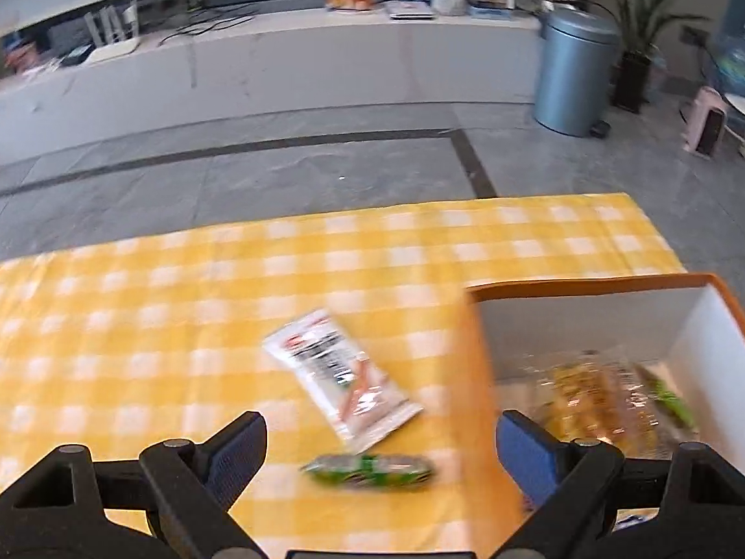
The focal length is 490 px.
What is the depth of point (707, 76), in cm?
168.9
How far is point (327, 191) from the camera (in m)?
1.224
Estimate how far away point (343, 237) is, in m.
0.491
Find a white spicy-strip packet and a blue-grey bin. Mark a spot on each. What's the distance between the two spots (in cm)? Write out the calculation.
White spicy-strip packet: at (354, 393), depth ~ 36.1 cm
Blue-grey bin: at (581, 48), depth ~ 122.9 cm
Difference in the image plane ~ 104.2 cm
Depth difference = 122.9 - 36.1 = 86.8 cm
Total distance = sqrt(difference in the image plane**2 + depth difference**2) = sqrt(104.2**2 + 86.8**2) = 135.6 cm
